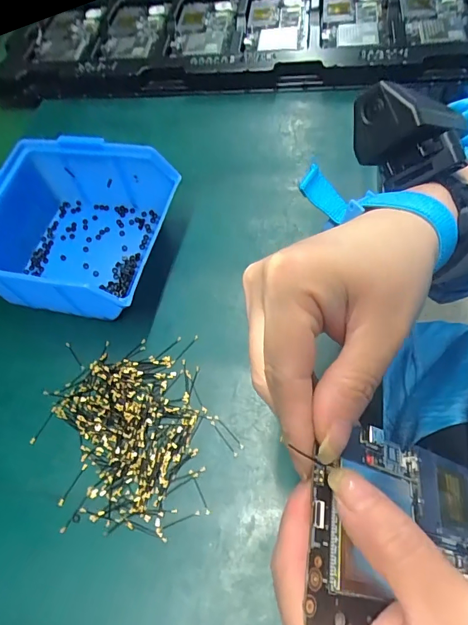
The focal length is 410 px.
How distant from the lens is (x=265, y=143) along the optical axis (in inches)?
15.07

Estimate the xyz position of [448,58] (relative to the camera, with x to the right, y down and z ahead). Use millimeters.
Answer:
(209, -246, 398)

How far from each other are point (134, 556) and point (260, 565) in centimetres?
7.3

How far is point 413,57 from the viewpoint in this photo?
0.40m

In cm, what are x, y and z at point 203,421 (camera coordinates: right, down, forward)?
(-2.0, 7.1, 26.9)

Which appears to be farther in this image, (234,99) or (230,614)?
(234,99)

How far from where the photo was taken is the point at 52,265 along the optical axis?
13.44 inches

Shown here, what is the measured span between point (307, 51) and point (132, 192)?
24.5 cm

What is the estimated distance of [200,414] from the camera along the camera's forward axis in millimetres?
271

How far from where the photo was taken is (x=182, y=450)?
0.26 meters

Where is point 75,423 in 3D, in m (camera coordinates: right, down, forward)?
(-0.108, 0.076, 0.278)

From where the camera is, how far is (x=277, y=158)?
1.227 ft

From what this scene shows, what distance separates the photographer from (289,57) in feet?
1.40

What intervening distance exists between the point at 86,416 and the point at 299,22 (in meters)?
0.47

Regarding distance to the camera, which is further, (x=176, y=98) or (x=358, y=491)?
(x=176, y=98)

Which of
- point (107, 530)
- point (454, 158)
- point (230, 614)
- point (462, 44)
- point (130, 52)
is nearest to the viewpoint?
point (454, 158)

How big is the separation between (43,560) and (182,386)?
129mm

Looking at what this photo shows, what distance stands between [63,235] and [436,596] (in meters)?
0.35

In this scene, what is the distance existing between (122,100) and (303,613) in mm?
474

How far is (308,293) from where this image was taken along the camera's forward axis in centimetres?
14.4

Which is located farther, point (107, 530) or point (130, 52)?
point (130, 52)

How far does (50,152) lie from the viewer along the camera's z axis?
32.7 centimetres

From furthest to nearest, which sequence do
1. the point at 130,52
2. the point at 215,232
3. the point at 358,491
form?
the point at 130,52, the point at 215,232, the point at 358,491
